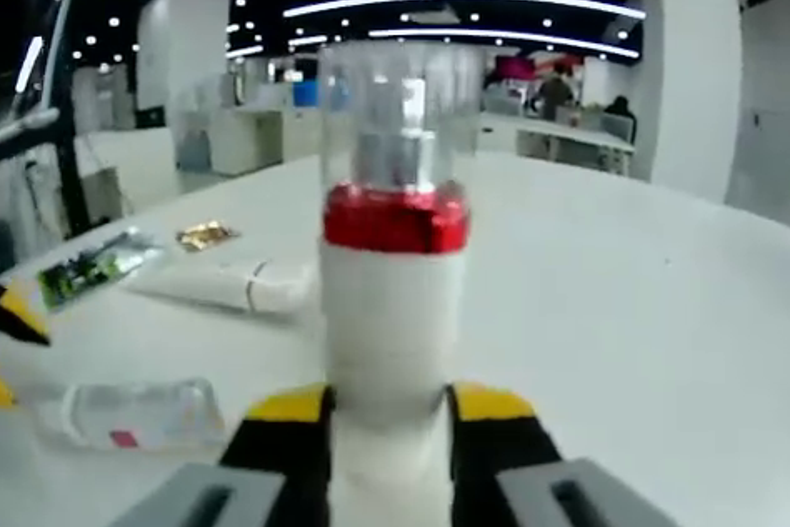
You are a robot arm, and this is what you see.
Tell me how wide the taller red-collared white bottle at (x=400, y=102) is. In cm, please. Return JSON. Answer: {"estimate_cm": 3.5}
